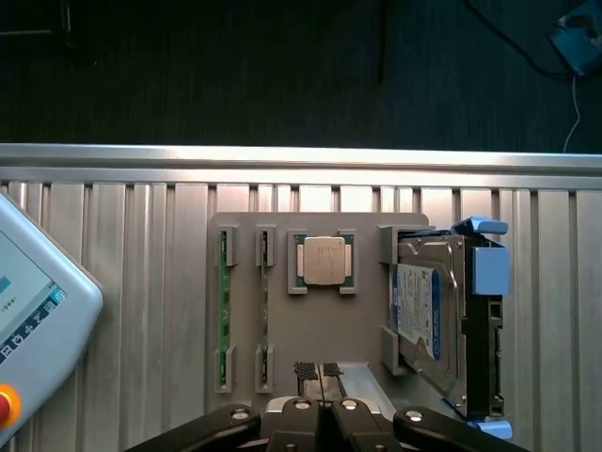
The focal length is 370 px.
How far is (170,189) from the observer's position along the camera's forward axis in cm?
36.1

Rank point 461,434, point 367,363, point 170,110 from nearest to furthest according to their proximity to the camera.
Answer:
point 461,434, point 367,363, point 170,110

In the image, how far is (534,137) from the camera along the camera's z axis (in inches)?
49.92

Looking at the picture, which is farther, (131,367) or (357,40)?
(357,40)

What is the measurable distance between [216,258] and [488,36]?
1390 millimetres

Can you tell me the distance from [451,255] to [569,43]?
1553 millimetres

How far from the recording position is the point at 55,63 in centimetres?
121.7

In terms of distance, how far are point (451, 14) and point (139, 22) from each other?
1076mm

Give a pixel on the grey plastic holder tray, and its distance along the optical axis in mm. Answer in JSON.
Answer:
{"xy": [281, 325], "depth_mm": 345}

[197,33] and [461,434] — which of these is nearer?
[461,434]

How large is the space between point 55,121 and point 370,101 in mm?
1042

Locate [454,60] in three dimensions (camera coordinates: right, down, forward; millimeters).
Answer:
(537, -589, 1275)

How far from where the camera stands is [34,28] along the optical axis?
114.6 centimetres

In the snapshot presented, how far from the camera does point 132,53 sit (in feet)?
4.038

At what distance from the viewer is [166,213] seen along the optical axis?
357 millimetres

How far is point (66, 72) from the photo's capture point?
121.6 cm

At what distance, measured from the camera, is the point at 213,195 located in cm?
36.1

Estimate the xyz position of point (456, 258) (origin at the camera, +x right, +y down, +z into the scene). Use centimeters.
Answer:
(9.0, 1.6, 21.2)
